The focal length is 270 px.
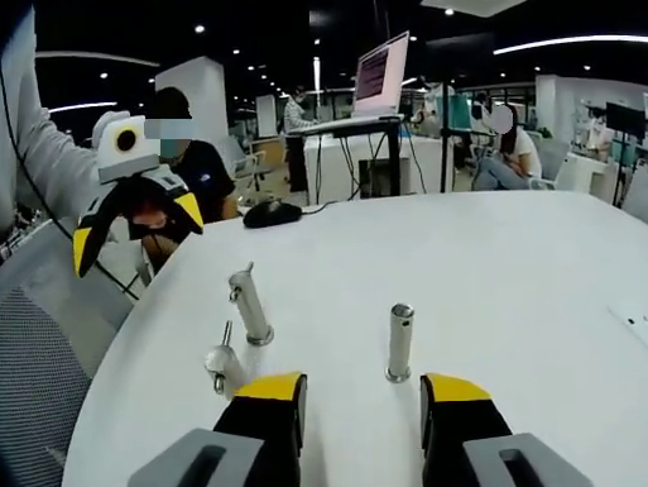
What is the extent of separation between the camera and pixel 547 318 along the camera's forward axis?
0.185 metres

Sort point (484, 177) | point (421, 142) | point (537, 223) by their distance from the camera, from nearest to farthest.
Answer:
point (537, 223)
point (484, 177)
point (421, 142)

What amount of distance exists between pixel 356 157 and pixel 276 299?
177.1 centimetres

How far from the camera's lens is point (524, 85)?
3669 mm

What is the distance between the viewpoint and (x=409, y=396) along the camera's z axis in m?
0.154

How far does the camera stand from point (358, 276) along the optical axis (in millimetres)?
300

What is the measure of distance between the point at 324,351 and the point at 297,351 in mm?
22

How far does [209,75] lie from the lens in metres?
3.816

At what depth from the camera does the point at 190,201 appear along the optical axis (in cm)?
21.9

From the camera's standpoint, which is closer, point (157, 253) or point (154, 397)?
point (154, 397)

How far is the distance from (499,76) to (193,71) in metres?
6.029

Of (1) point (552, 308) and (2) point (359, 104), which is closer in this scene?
(1) point (552, 308)

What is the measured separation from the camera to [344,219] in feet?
1.546

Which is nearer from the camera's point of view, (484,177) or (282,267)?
(282,267)

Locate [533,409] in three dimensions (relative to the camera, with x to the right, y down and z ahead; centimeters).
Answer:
(14.1, 11.3, 11.3)

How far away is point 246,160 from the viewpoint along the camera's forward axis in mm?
3462

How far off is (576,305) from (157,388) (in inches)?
16.73

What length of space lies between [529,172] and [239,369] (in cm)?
213.1

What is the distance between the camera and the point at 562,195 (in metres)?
0.551

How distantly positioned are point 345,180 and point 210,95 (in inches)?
148.26

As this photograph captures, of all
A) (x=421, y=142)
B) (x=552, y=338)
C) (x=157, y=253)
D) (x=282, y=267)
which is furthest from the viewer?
(x=421, y=142)

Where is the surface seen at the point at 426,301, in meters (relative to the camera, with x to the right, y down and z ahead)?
(0.100, 0.057, 0.244)

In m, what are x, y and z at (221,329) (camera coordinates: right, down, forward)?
(-0.103, 0.083, 0.241)
